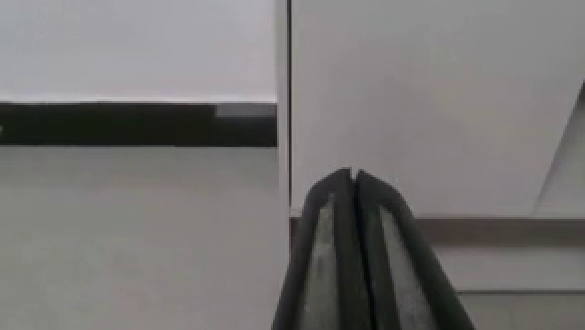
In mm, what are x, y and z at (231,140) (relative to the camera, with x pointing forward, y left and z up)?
(763, 72, 27)

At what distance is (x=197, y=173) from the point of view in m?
0.742

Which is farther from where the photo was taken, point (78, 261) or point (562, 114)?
point (78, 261)

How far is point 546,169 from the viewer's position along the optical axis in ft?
1.671

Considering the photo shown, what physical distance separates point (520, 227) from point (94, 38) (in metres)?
0.475

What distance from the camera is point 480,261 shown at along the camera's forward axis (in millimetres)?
641

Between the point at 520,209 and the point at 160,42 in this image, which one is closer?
the point at 520,209

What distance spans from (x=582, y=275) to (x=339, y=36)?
1.257ft

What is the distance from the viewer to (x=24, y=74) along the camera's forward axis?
71.7cm

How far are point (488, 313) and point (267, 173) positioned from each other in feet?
0.936

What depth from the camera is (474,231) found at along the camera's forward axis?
0.638m

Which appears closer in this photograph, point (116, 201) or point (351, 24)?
point (351, 24)

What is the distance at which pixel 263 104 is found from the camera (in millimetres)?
739

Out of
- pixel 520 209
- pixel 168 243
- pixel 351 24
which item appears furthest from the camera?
pixel 168 243

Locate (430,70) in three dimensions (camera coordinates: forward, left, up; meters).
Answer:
(0.449, -0.094, 0.064)

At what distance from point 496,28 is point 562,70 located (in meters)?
0.062

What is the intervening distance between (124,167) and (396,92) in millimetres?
393

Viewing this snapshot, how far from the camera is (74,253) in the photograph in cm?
66.3

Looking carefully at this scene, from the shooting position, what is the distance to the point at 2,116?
74.2 centimetres

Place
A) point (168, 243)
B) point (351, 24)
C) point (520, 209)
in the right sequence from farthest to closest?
point (168, 243)
point (520, 209)
point (351, 24)

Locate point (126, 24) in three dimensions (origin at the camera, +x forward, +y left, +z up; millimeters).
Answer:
(680, 171, 142)

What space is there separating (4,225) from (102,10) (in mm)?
247

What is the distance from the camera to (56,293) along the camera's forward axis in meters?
0.630
